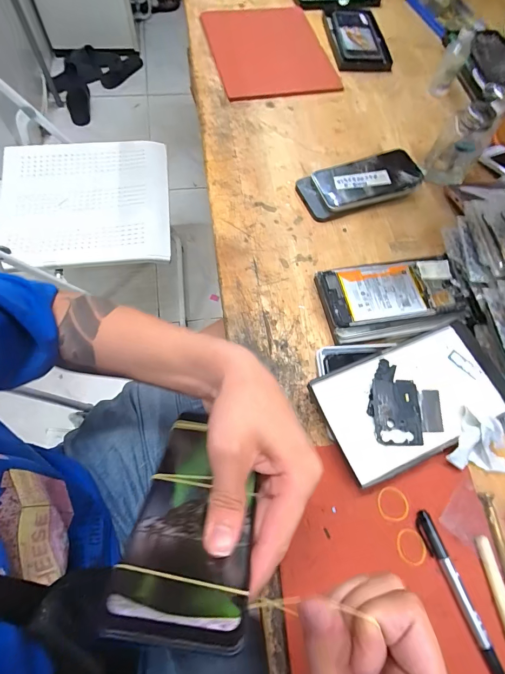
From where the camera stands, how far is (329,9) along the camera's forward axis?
625 millimetres

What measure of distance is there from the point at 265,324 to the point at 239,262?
0.294 ft

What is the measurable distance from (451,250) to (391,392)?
7.82 inches

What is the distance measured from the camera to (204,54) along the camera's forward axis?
0.584 meters

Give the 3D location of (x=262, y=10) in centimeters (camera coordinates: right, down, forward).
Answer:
(1.9, -60.5, 64.3)

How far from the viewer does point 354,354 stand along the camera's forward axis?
0.376 meters

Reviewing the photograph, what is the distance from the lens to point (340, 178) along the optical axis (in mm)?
464

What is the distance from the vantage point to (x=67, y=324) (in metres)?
0.321

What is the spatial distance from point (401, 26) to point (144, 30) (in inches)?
59.37

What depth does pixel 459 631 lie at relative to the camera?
0.952 ft

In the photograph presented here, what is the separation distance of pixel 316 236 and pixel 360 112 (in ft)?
0.815

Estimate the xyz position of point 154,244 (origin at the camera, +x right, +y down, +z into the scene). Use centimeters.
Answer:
(-21.6, -20.4, 76.3)

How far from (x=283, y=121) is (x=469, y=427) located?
485mm

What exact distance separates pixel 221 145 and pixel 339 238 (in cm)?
22.2

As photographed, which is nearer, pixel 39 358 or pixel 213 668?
pixel 39 358

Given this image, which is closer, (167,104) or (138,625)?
(138,625)

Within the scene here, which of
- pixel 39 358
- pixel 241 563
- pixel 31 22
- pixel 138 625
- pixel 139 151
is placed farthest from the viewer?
pixel 31 22

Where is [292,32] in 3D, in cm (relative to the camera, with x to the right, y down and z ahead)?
(7.6, -57.7, 65.8)

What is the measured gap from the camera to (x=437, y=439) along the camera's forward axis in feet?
1.118

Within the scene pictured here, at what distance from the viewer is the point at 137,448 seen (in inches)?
18.56

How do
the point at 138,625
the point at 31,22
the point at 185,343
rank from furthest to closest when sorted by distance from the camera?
the point at 31,22 > the point at 185,343 > the point at 138,625

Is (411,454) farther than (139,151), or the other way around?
(139,151)

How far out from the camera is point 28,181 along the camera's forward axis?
0.807 meters
